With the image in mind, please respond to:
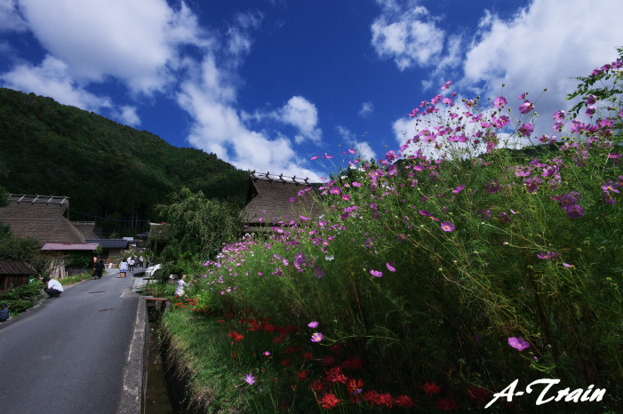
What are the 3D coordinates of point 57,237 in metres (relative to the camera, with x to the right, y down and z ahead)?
(-22.47, 2.71, 28.73)

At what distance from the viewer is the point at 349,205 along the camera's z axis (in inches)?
106

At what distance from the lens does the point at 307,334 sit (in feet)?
11.5

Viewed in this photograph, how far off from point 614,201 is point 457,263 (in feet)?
2.13

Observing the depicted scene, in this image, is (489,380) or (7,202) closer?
(489,380)

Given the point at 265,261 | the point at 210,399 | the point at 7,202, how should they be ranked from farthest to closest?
the point at 7,202 > the point at 265,261 > the point at 210,399

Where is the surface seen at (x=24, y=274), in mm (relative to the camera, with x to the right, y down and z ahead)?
(-11952, 2831, 13531)

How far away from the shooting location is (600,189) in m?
1.35

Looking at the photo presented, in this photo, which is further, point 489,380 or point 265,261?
point 265,261

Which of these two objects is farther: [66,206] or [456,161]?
[66,206]

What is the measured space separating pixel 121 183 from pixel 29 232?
38.6 meters

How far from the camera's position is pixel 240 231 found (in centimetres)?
1338

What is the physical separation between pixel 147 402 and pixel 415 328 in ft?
13.1

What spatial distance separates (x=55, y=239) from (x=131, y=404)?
32.6 metres

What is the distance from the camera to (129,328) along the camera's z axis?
7195 millimetres

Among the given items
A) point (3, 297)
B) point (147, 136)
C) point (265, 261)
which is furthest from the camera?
point (147, 136)

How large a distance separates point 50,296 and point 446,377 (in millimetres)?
16265

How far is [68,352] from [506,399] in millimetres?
6554

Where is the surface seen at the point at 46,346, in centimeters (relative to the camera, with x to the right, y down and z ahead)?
(-482, 255, 591)

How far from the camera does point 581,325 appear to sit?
1.46 meters

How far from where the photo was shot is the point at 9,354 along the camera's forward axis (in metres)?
5.50

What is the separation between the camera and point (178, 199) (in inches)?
558

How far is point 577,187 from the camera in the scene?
1.48 m
